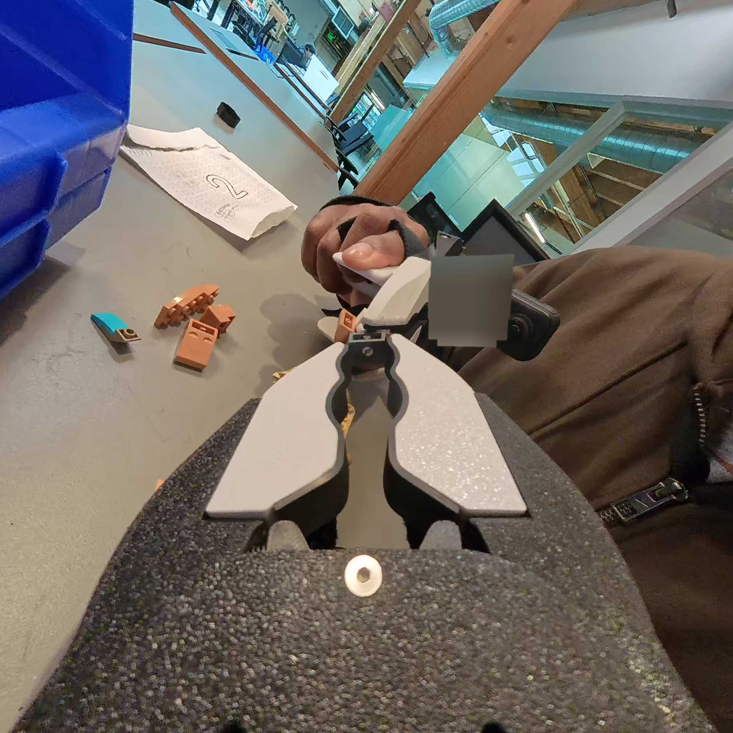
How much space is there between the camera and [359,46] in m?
4.820

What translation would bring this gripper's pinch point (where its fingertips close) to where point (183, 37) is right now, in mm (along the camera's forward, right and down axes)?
(819, -574, -1021)

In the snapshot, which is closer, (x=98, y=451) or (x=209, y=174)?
(x=98, y=451)

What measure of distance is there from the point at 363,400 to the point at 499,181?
3875 mm

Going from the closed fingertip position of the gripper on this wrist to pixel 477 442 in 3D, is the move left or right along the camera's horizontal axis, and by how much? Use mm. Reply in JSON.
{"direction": "right", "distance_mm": 29}

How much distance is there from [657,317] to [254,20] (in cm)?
683.0

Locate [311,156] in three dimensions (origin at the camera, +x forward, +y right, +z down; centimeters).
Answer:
(125.9, -22.4, -86.1)

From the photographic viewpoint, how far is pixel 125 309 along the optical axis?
172mm

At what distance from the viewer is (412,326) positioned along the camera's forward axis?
20.3 centimetres

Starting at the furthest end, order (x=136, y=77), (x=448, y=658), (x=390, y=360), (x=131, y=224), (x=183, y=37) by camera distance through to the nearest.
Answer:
(x=183, y=37) > (x=136, y=77) > (x=131, y=224) > (x=390, y=360) > (x=448, y=658)

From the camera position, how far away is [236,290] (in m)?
0.252

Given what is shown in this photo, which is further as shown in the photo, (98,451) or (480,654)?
(98,451)

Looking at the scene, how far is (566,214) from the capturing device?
4.084 meters

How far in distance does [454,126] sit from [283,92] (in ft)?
3.344

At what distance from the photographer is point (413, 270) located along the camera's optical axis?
0.513 feet

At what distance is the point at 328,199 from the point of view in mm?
949

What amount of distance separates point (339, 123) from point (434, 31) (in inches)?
74.46

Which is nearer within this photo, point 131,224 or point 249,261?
point 131,224

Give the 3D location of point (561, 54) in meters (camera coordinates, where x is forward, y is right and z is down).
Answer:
(3.129, 1.983, -3.180)

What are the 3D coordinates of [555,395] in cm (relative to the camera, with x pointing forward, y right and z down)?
(25.7, 15.8, 2.4)

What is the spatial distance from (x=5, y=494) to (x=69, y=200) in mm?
114

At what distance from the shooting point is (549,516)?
6.2cm

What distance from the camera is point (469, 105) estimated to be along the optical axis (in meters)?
1.287

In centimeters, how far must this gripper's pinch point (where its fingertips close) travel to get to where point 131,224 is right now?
19.8

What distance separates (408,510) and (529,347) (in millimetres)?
198

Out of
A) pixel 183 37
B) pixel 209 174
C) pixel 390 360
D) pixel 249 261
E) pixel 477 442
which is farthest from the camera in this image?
pixel 183 37

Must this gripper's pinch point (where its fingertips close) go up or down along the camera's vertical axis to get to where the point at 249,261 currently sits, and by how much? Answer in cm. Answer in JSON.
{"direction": "up", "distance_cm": 9.0}
